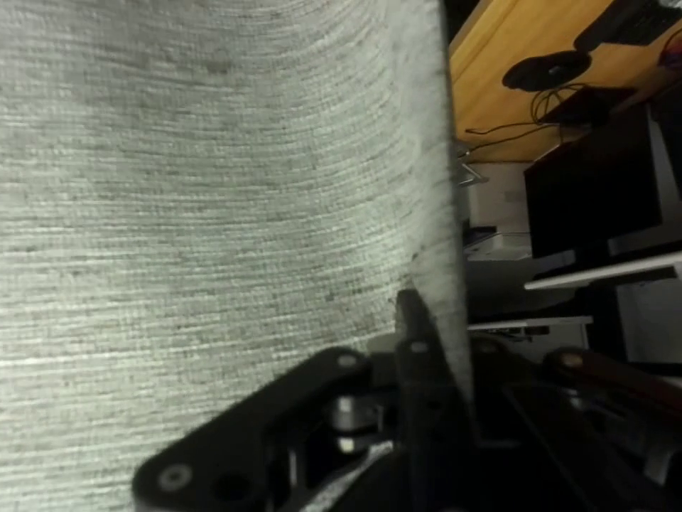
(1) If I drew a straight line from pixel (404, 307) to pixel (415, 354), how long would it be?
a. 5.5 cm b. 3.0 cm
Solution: b
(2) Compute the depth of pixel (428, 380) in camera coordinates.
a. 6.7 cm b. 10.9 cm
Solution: b
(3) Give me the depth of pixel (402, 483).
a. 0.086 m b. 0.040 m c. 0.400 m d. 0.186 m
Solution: a
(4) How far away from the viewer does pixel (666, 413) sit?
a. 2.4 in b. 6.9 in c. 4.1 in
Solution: c
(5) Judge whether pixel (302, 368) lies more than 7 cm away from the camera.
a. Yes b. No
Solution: a
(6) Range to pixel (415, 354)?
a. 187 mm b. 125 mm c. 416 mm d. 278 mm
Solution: b
